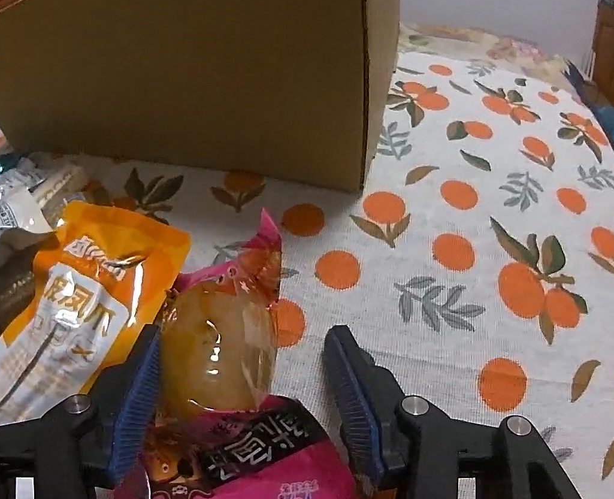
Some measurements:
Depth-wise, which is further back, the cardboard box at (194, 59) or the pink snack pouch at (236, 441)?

The cardboard box is farther.

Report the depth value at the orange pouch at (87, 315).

It's 4.3 inches away.

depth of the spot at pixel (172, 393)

Depth: 3.5 inches.

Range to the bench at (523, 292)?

I'd say 5.5 inches.

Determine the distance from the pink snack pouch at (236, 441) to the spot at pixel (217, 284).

Roughly 1.9 inches.

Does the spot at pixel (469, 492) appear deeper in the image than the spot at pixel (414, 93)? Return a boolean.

False

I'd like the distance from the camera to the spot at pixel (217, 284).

I'd estimate 4.4 inches.

